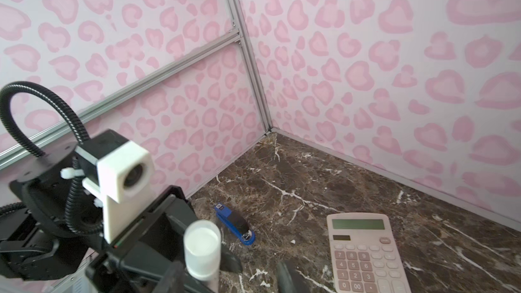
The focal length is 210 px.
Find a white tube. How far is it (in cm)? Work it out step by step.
Location: (202, 234)
Edges: (184, 255), (220, 256)
Size in the image = sqrt((220 - 184)^2 + (256 - 255)^2) = 36 px
Actual size ≈ 2.4 cm
Depth = focal length * actual size / size in the image = 210 * 2.4 / 36 = 14.0 cm
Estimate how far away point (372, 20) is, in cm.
44.8
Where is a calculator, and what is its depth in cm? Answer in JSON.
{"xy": [369, 274], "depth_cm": 39.9}
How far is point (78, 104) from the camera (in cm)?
60.2
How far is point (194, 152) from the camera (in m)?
0.83
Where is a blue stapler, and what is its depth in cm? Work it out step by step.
Location: (234, 221)
Edges: (217, 203), (253, 241)
Size in the image = sqrt((253 - 217)^2 + (241 - 203)^2) = 52 px
Actual size ≈ 14.5 cm
Depth = focal length * actual size / size in the image = 210 * 14.5 / 52 = 58.6 cm
